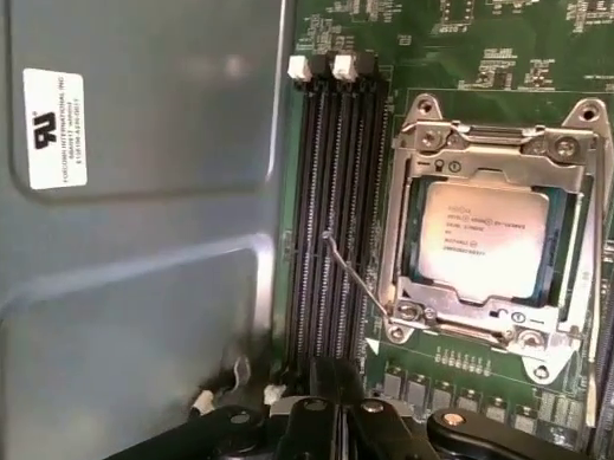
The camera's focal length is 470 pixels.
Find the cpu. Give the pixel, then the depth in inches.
(490,238), 6.7 inches

